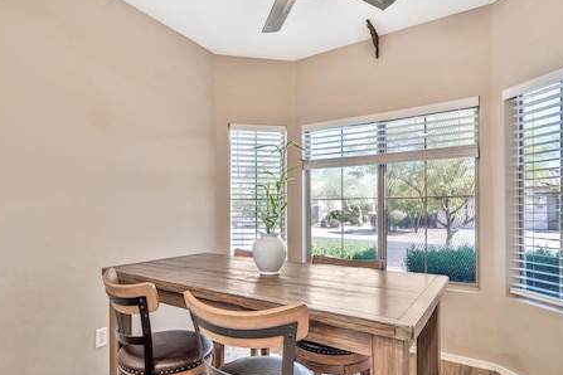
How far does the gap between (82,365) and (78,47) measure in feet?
7.12

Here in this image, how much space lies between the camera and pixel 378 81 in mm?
3314

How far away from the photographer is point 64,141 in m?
2.25

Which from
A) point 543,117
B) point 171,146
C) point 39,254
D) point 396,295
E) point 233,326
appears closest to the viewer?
point 233,326

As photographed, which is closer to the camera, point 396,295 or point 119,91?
point 396,295

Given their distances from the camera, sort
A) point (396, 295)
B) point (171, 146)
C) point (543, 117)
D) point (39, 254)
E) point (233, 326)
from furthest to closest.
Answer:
point (171, 146)
point (543, 117)
point (39, 254)
point (396, 295)
point (233, 326)

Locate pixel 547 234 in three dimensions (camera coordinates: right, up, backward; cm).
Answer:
(184, -34, -248)

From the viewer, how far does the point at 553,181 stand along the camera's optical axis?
2457 millimetres

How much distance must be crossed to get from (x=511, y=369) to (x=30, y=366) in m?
3.29

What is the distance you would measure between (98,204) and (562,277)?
126 inches

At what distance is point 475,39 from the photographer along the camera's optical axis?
9.62 ft

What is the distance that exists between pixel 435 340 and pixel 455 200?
1.68 metres

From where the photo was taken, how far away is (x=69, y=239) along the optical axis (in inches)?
87.3

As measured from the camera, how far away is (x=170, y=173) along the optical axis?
3.04 m

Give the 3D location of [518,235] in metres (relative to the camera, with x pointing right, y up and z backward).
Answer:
(1.78, -0.38, -2.68)

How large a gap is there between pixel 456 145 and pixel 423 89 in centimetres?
55

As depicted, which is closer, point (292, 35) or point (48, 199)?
point (48, 199)

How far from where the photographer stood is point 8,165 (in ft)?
6.37

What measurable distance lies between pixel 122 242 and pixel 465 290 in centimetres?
278

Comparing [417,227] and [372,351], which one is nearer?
[372,351]

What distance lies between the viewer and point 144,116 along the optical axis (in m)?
2.84

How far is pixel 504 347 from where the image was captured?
8.63ft

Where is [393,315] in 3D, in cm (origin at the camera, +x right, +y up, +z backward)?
(36, -41, -110)
